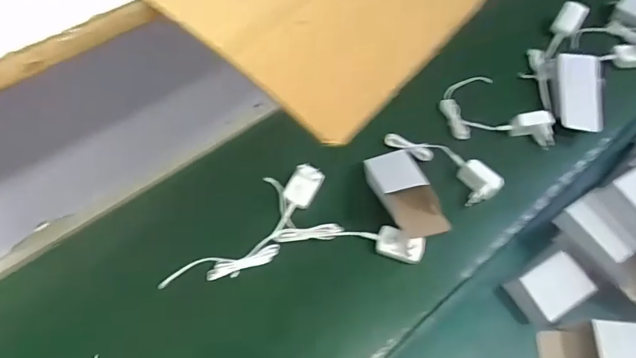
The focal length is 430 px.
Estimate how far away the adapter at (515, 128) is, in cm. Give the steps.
Edge pixels: (438, 106), (554, 118)
True size ≈ 20.4 cm
Size in the image = √((554 - 438)² + (118 - 106)²) = 117 px
Distance = focal length × true size / size in the image = 430 × 20.4 / 117 = 75.0 cm
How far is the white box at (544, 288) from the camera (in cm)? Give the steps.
Edge pixels: (520, 310), (579, 265)
True size ≈ 10.1 cm
Size in the image = √((579 - 520)² + (310 - 265)²) = 74 px
Distance = focal length × true size / size in the image = 430 × 10.1 / 74 = 58.7 cm
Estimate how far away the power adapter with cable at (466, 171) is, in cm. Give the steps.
Edge pixels: (388, 133), (480, 202)
True size ≈ 18.3 cm
Size in the image = √((480 - 388)² + (202 - 133)²) = 115 px
Distance = focal length × true size / size in the image = 430 × 18.3 / 115 = 68.4 cm
